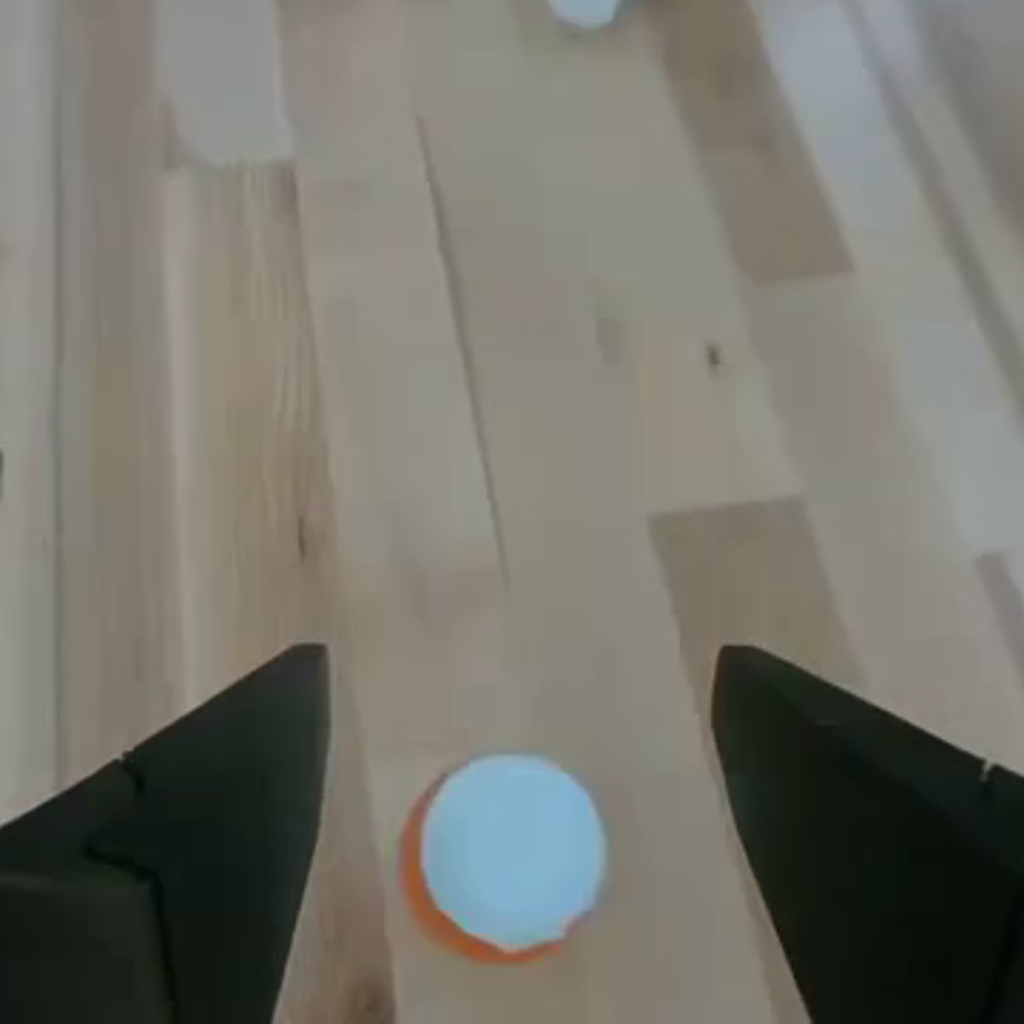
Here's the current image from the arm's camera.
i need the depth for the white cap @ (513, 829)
It's roughly 132 mm from the lens.
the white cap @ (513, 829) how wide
Probably around 26 mm.
